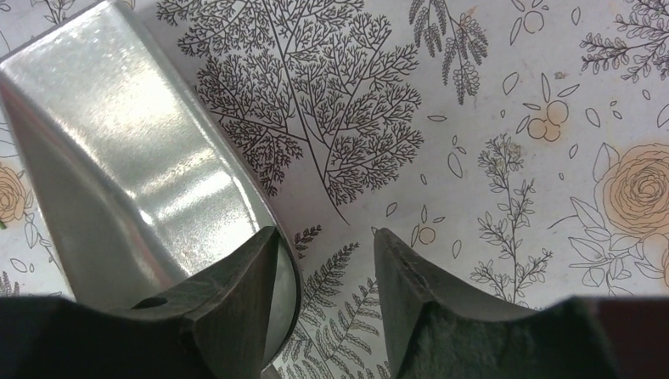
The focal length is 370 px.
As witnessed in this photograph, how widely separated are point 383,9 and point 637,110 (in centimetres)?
10.9

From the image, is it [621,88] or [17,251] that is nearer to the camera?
[621,88]

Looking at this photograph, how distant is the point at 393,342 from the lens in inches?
4.19

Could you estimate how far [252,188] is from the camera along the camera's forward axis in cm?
15.4

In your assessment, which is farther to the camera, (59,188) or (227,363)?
(59,188)

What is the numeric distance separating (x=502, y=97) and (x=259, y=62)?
3.90 inches

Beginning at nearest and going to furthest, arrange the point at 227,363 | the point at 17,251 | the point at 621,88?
1. the point at 227,363
2. the point at 621,88
3. the point at 17,251

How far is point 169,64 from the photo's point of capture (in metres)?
0.15

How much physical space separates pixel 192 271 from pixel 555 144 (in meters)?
0.17

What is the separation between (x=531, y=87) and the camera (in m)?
0.15

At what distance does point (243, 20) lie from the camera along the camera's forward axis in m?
0.15

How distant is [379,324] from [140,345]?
134 mm

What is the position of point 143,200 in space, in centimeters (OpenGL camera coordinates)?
(-8.4, -0.5, -15.9)

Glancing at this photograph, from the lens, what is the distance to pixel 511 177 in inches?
6.02

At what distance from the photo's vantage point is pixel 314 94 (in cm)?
15.0

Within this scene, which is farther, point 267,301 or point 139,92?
point 139,92

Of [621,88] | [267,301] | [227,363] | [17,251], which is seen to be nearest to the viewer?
[227,363]

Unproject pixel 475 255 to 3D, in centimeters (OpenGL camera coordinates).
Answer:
(6.1, -2.8, -15.9)

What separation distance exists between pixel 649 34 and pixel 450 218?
103mm

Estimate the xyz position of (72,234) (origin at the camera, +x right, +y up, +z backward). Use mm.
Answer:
(-114, -19, -156)

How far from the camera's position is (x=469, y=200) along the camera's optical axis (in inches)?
6.11

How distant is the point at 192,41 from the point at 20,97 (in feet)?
0.25

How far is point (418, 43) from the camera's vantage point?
14.6cm
